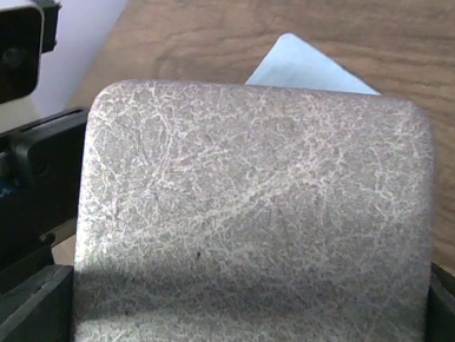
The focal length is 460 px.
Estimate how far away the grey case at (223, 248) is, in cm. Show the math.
Real size ≈ 6.4 cm
Endpoints: (76, 242), (430, 258)
Size in pixels = sqrt((430 - 76)^2 + (258 - 242)^2) = 354 px
Depth = focal length * real size / size in pixels = 460 * 6.4 / 354 = 8.3 cm
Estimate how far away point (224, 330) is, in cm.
8.1
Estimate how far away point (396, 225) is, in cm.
8.0
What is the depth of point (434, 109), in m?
0.256
